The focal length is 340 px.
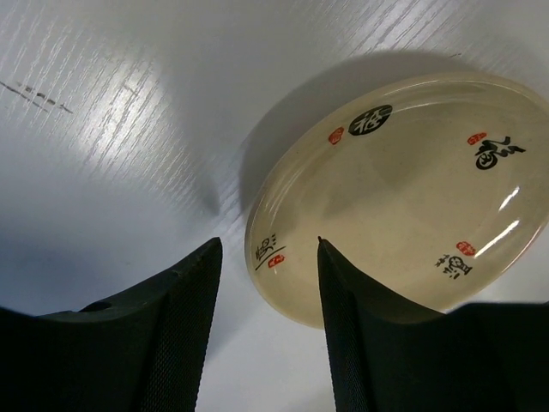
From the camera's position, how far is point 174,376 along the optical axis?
0.282 feet

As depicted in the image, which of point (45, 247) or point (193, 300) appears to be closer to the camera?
point (193, 300)

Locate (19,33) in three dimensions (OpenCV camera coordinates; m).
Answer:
(-0.081, -0.053, 0.103)

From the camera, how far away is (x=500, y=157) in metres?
0.153

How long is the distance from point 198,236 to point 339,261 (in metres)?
0.076

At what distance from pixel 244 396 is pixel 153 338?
229mm

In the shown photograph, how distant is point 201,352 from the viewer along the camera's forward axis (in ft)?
0.373

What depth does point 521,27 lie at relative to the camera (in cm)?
12.5

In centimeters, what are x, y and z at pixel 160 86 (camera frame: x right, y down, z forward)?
(-4.3, -4.2, 11.9)

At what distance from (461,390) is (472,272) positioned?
0.183 m

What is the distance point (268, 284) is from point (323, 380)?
0.150m

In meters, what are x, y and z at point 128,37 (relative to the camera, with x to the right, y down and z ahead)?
(-0.050, -0.054, 0.108)

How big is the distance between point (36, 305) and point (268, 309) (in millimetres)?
124

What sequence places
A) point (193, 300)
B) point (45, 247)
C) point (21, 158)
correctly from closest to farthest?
point (193, 300)
point (21, 158)
point (45, 247)

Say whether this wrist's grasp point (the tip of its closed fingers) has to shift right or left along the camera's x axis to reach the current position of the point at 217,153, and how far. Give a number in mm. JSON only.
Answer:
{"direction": "left", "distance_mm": 20}

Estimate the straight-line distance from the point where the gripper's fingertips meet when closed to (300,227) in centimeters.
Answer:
2.0

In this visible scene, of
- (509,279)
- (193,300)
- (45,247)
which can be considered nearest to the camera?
(193,300)

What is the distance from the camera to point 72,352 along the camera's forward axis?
0.162 ft

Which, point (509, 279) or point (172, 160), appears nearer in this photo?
point (172, 160)

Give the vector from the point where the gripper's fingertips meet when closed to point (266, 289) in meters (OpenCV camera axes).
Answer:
(-0.002, 0.024, 0.020)

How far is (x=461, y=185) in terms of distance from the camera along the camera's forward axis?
16.3 centimetres

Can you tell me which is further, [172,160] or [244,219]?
[244,219]

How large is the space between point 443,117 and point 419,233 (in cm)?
6.7

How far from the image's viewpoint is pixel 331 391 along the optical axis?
286 millimetres

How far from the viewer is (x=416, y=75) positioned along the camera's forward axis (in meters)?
0.130

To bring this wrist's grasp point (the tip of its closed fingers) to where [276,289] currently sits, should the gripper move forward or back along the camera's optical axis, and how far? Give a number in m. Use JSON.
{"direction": "forward", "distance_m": 0.025}

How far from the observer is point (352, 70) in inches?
4.92
